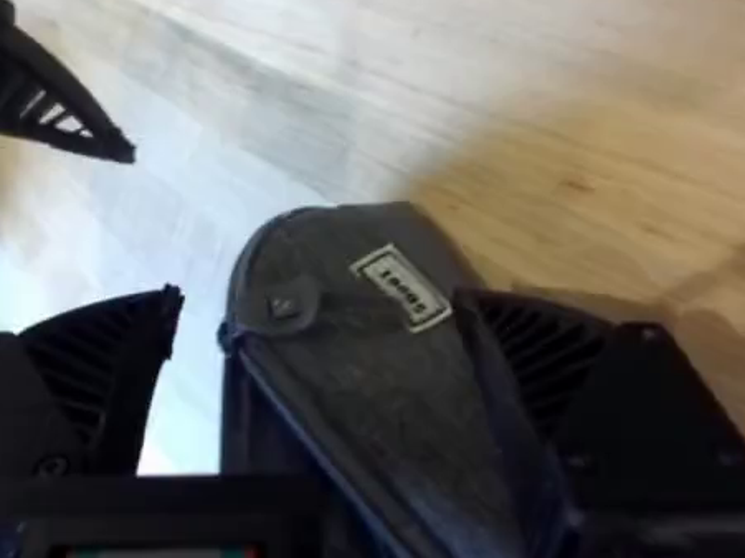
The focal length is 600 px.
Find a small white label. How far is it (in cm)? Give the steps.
Position in the image: (387, 268)
Opposite edges: (370, 254), (437, 322)
Apparent size = √((437 - 370)² + (322 - 254)²) = 95 px
Actual size ≈ 3.7 cm
Distance from the camera = focal length · actual size / apparent size = 600 · 3.7 / 95 = 23.4 cm
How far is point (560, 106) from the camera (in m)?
0.236
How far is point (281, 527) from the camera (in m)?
0.097
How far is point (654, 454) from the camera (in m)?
0.109
